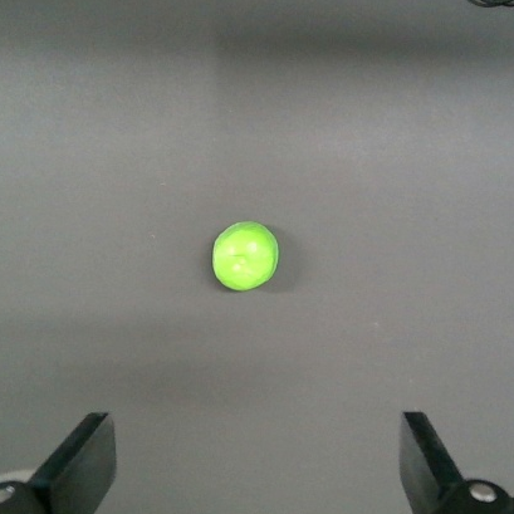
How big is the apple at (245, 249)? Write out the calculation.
Actual size ≈ 7.6 cm
Edge pixels: (245, 221), (245, 290)
Size in the image = 290 - 221 = 69 px
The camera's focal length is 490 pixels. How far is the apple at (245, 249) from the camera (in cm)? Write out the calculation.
Depth = focal length · actual size / size in the image = 490 · 7.6 / 69 = 54.0 cm
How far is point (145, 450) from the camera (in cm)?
62.8
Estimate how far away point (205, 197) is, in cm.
58.1
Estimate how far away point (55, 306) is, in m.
0.600
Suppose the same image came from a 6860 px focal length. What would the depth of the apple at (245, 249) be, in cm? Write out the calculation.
Depth = focal length · actual size / size in the image = 6860 · 7.6 / 69 = 755.6 cm
